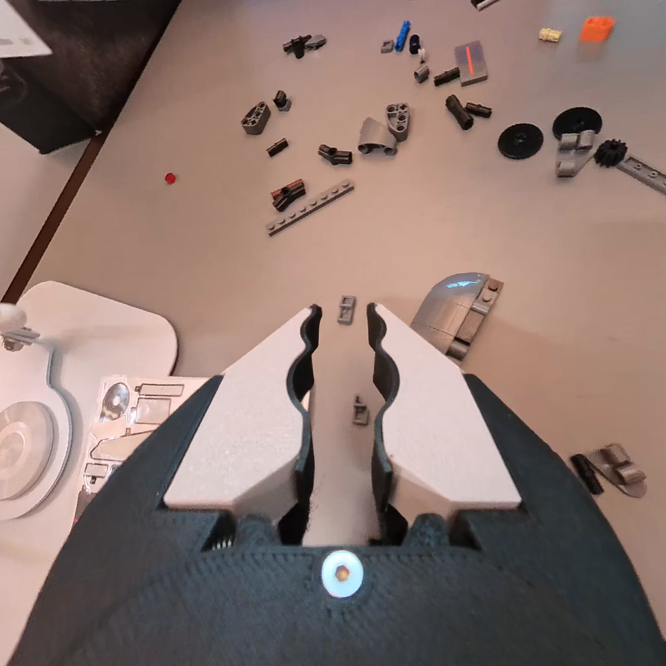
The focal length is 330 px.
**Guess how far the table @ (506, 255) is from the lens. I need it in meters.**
Depth: 0.179 m.

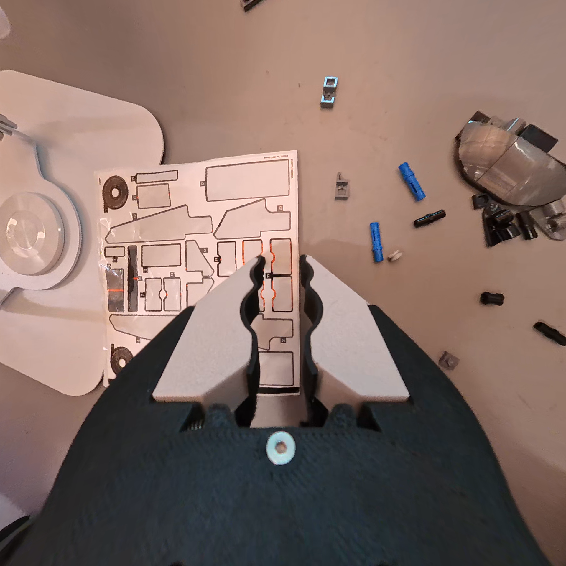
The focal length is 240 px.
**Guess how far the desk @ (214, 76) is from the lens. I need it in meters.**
Depth: 0.161 m.

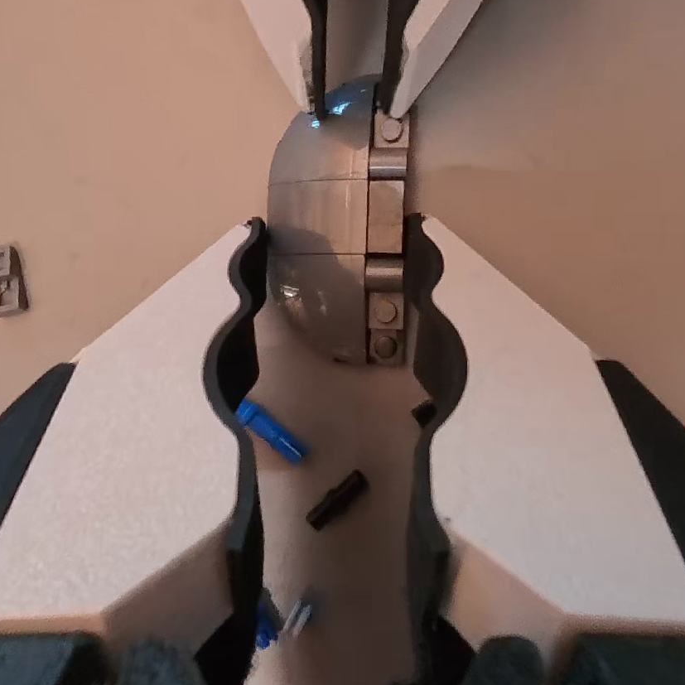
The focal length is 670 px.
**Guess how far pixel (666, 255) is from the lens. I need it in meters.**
Depth: 0.145 m.

